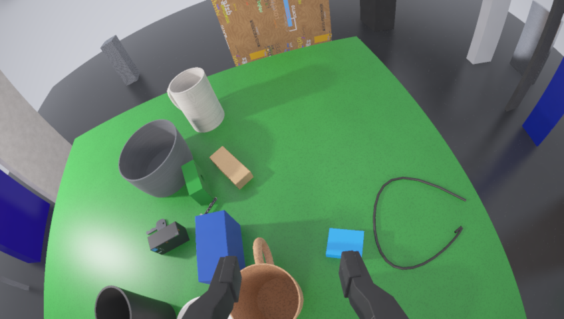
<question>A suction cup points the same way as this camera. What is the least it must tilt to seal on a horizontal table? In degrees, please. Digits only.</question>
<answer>35</answer>
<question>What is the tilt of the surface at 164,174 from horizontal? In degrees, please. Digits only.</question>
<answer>89</answer>
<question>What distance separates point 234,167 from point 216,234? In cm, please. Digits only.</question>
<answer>13.7</answer>
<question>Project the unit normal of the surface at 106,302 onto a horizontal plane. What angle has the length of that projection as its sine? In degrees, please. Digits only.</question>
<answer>84</answer>
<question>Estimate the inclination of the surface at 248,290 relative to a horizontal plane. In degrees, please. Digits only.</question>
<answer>86</answer>
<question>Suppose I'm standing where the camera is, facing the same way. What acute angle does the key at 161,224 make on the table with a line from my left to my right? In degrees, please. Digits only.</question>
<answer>29</answer>
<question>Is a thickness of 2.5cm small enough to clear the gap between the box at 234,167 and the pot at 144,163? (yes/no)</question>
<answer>Yes</answer>
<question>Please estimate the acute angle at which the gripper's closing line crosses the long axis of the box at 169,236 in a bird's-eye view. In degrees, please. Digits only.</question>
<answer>27</answer>
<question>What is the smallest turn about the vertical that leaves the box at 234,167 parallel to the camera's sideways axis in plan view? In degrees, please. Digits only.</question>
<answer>46</answer>
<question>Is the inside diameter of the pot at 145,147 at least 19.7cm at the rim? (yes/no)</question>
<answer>No</answer>
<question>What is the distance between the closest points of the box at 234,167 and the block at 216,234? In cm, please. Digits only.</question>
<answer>6.3</answer>
